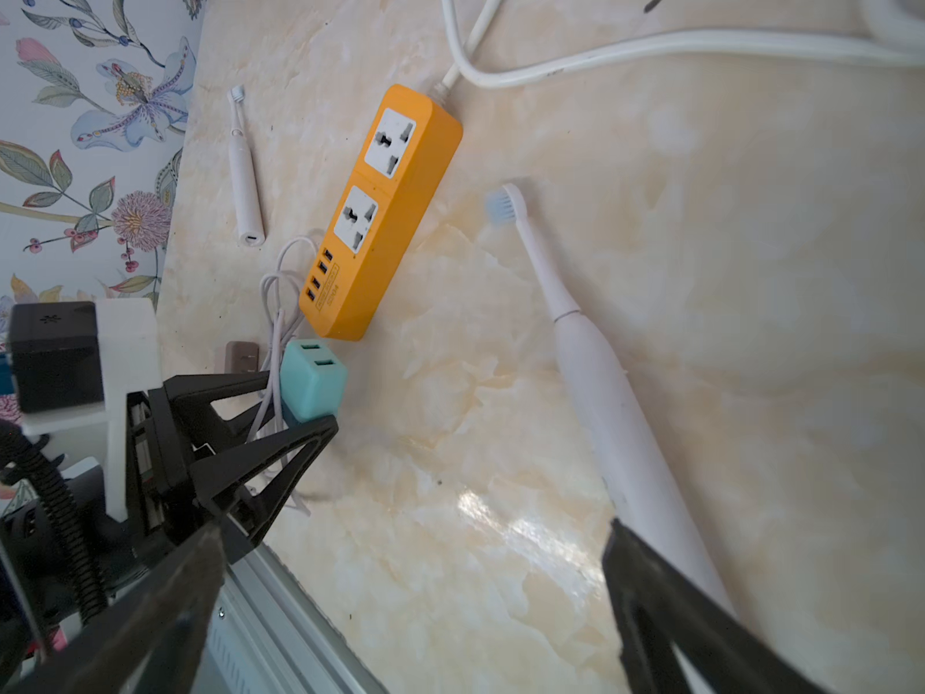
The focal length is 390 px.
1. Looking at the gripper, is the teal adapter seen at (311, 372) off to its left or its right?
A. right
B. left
B
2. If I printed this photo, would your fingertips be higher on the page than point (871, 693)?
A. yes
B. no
A
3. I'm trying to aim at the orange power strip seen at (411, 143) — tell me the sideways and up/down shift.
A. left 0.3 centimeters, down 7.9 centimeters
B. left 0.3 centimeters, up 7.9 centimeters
B
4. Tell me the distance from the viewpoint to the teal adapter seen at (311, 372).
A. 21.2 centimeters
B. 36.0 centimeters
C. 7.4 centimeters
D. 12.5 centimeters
A
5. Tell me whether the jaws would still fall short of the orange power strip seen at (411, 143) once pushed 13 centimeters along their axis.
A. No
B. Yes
B
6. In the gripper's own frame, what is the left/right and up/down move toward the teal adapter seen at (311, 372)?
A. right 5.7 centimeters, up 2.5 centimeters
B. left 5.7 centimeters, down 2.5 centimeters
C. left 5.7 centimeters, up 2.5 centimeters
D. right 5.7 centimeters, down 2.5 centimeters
B
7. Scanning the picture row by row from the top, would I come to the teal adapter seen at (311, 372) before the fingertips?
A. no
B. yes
B
